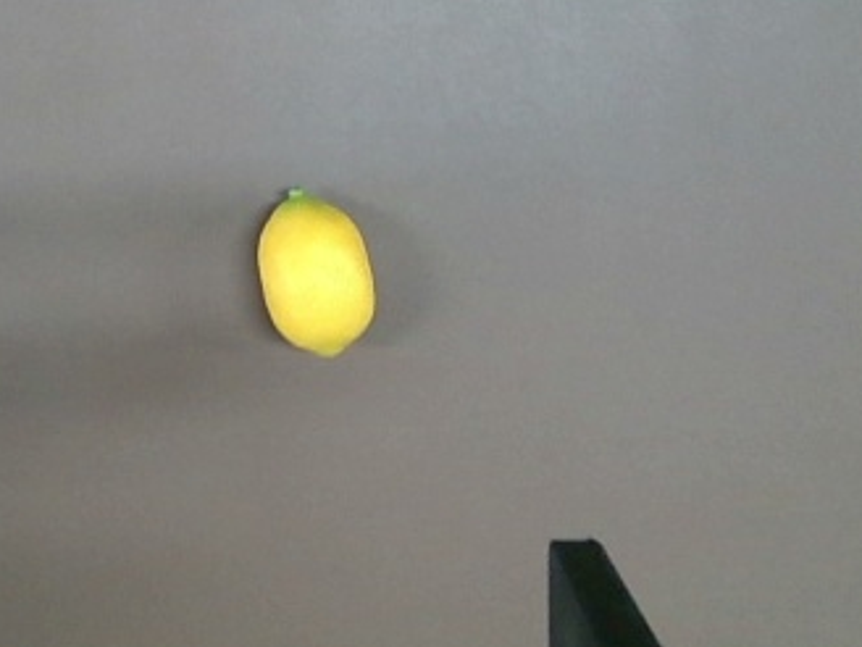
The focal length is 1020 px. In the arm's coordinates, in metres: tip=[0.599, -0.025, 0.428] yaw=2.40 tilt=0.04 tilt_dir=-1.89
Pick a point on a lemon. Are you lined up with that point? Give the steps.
Lemon: at (316, 266)
Spot straight below the gripper: (305, 242)
Gap right in the image ≈ 0.006 m
Gap up in the image ≈ -0.012 m
Image right, in the arm's axes = (cos(yaw), sin(yaw)) = (cos(2.40), sin(2.40)) = (-0.737, 0.675)
Image up, in the arm's axes = (-sin(yaw), cos(yaw)) = (-0.675, -0.737)
Move = gap right × image right + gap up × image up = 0.006 × (-0.737, 0.675) + (-0.012) × (-0.675, -0.737) = (0.004, 0.013) m
New position = tip + move = (0.599, -0.025) + (0.004, 0.013) = (0.603, -0.012) m
Length of the move = √(0.004² + 0.013²) = 0.014 m
Lined up (within 0.02 m)? 0.014 < 0.02, so yes
